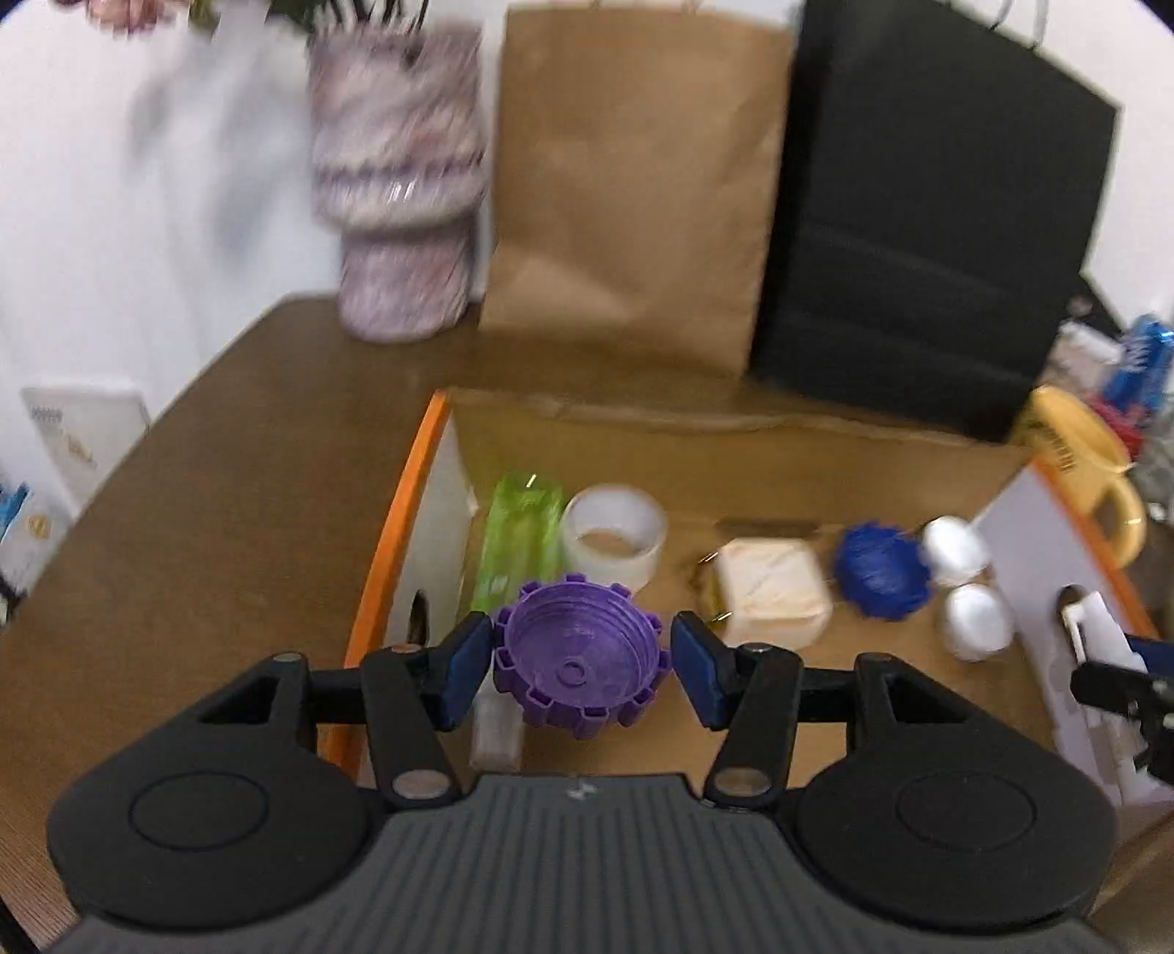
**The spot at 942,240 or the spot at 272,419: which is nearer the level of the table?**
It's the spot at 272,419.

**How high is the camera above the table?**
It's 198 millimeters up.

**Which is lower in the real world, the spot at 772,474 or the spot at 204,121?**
It's the spot at 772,474.

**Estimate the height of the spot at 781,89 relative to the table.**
It's 216 millimeters up.

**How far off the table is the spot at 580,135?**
Its height is 157 millimeters.

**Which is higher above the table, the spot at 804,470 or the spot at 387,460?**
It's the spot at 804,470.

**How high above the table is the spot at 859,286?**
Its height is 94 millimeters.

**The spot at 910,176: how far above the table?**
It's 183 millimeters up.

